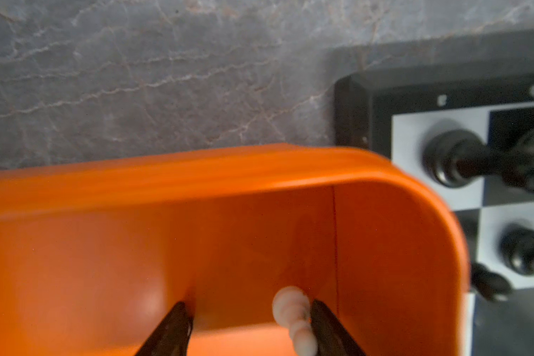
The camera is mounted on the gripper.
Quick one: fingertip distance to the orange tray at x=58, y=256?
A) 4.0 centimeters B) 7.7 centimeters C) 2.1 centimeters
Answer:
B
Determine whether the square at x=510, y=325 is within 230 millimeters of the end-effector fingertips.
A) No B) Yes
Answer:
B
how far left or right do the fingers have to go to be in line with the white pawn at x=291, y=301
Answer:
Right: 1.7 centimeters
